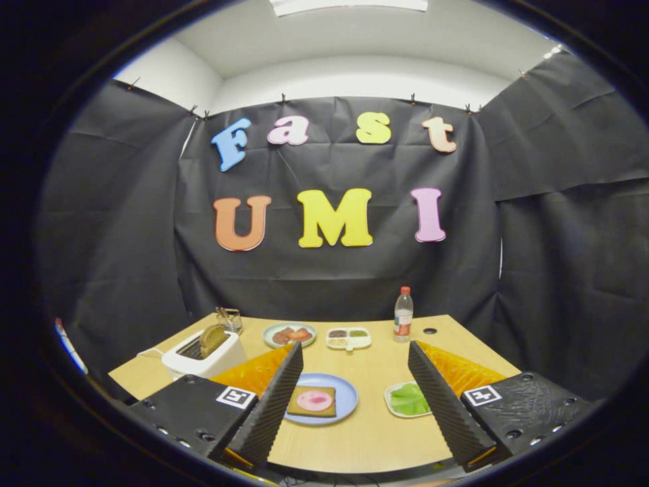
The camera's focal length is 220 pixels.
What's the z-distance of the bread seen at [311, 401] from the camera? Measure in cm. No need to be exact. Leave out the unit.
35
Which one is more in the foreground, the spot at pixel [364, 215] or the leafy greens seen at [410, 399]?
leafy greens seen at [410, 399]
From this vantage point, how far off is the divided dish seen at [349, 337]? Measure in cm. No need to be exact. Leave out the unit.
71
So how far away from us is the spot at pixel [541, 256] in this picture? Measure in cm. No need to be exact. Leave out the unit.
58
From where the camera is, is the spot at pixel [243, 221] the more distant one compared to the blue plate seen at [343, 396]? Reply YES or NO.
YES
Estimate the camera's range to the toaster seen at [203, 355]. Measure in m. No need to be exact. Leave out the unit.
0.34
